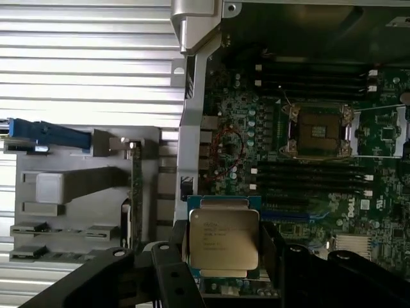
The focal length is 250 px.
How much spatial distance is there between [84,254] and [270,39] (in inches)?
15.04

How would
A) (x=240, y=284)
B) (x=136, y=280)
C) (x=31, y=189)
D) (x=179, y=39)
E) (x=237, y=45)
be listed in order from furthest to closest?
1. (x=31, y=189)
2. (x=240, y=284)
3. (x=237, y=45)
4. (x=179, y=39)
5. (x=136, y=280)

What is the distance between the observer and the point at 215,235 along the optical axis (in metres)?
0.14

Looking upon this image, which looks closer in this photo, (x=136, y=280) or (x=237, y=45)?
(x=136, y=280)

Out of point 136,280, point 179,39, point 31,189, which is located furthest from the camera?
point 31,189

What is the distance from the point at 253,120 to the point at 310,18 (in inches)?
5.79

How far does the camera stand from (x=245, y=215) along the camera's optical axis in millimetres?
136

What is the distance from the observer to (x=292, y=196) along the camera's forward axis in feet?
1.14

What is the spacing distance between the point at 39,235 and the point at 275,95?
394 millimetres

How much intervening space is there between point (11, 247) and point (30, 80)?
0.26 meters

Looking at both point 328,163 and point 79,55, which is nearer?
point 328,163

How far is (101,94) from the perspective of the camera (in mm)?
377

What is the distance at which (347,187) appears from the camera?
0.34 metres

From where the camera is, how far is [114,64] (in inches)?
14.78

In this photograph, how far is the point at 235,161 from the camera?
0.35 m

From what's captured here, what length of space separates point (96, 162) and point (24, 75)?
0.18 m

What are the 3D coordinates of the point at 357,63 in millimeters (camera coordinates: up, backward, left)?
(125, -336, -206)

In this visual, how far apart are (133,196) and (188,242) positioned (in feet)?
0.58

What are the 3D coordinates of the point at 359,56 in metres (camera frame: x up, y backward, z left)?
(0.127, -0.316, -0.197)

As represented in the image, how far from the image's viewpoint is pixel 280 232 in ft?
1.14

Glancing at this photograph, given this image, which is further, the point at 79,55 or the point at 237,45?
the point at 79,55

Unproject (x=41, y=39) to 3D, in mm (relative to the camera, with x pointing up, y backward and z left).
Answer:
(179, -380, 249)

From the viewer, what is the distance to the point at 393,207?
340 mm
